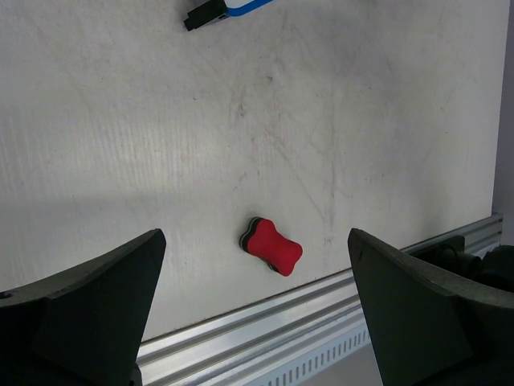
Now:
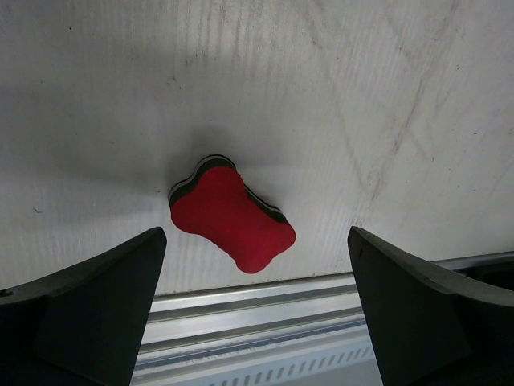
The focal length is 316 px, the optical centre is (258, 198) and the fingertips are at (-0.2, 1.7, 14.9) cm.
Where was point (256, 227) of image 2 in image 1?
[285, 246]
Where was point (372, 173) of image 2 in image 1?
[326, 211]
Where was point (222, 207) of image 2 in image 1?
[269, 239]
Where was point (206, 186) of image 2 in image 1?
[260, 230]
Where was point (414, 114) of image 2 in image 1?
[334, 178]
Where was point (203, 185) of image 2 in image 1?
[259, 229]
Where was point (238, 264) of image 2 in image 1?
[279, 271]
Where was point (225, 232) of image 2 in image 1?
[271, 252]
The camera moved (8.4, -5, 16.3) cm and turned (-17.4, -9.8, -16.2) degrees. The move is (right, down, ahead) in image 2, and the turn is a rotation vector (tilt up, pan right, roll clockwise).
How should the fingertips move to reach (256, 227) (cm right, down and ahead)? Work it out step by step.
Same point in image 1: (285, 246)
Lens distortion: small
With the camera's turn undone = (285, 246) rotated by (17.4, 9.8, 16.2) degrees = (339, 164)
Parallax in x = 339 - 256 = 83 px
Pixels from centre = 339 - 258 = 81 px
Depth = (focal length · move right - pixels from centre · move ahead) / parallax = (316 · 8.4 - 81 · 16.3) / 83 = (2654.4 - 1320.3) / 83 = 1334.1 / 83 = 16.1 cm
Right of the camera = (x - centre x) · depth / focal length = (256 - 258) · 16.1 / 316 = -0.1 cm
Down from the camera = (y - centre y) · depth / focal length = (227 - 198) · 16.1 / 316 = 1.5 cm
Offset = (right, down, depth) - fingertips = (-0.1, 1.5, 16.1) - (-0.2, 1.7, 14.9) = (0.1, -0.2, 1.2) cm
Would the fingertips close on that exact spot? maybe
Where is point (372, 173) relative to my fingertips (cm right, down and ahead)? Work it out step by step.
Same point in image 1: (326, 211)
Lens distortion: small
With the camera's turn undone = (326, 211) rotated by (17.4, 9.8, 16.2) degrees = (395, 141)
Parallax in y = 141 - 173 = -32 px
Pixels from centre = 141 - 198 = -57 px
Depth = (focal length · move down - pixels from centre · move ahead) / parallax = (316 · (-5) - (-57) · 16.3) / (-32) = (-1580 - (-929.1)) / (-32) = -650.9 / (-32) = 20.3 cm
Right of the camera = (x - centre x) · depth / focal length = (372 - 258) · 20.3 / 316 = 7.3 cm
Down from the camera = (y - centre y) · depth / focal length = (173 - 198) · 20.3 / 316 = -1.6 cm
Offset = (right, down, depth) - fingertips = (7.3, -1.6, 20.3) - (-0.2, 1.7, 14.9) = (7.5, -3.3, 5.4) cm
Would the fingertips close on that exact spot? no
